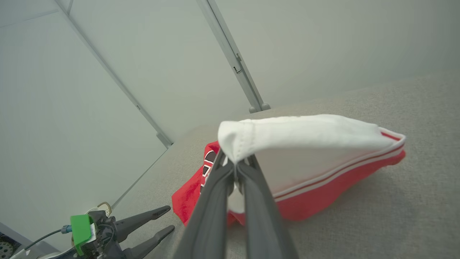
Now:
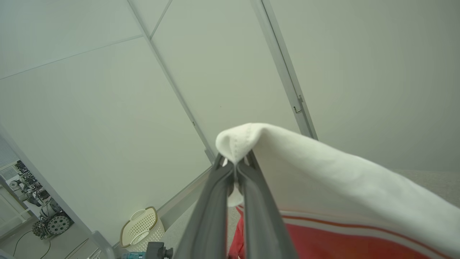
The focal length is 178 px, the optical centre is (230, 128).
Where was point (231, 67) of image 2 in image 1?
[165, 33]
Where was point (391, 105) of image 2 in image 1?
[314, 48]
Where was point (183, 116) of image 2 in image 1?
[124, 100]
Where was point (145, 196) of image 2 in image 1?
[94, 193]
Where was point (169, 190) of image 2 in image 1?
[122, 182]
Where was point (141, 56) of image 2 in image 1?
[60, 35]
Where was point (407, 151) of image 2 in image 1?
[333, 91]
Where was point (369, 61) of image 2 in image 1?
[290, 6]
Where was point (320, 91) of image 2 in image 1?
[254, 45]
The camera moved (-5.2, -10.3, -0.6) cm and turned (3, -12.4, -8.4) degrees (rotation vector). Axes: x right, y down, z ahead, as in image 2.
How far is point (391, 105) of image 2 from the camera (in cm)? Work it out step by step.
Match in image 1: (314, 48)
Lens distortion: small
Without the rotation = (314, 48) rotated by (-3, 12.4, 8.4) degrees = (377, 66)
Parallax in y = 66 - 105 = -39 px
Pixels from centre = 66 - 128 = -62 px
Depth = (focal length * move down - pixels from centre * move ahead) / parallax = (178 * (-10.3) - (-62) * (-0.6)) / (-39) = (-1833.4 - 37.2) / (-39) = -1870.6 / (-39) = 48.0 cm
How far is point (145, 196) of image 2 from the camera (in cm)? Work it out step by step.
Match in image 1: (94, 193)
Lens distortion: small
Without the rotation = (94, 193) rotated by (-3, 12.4, 8.4) degrees = (138, 179)
Parallax in y = 179 - 196 = -17 px
Pixels from centre = 179 - 128 = 51 px
Depth = (focal length * move down - pixels from centre * move ahead) / parallax = (178 * (-10.3) - 51 * (-0.6)) / (-17) = (-1833.4 - (-30.6)) / (-17) = -1802.8 / (-17) = 106.0 cm
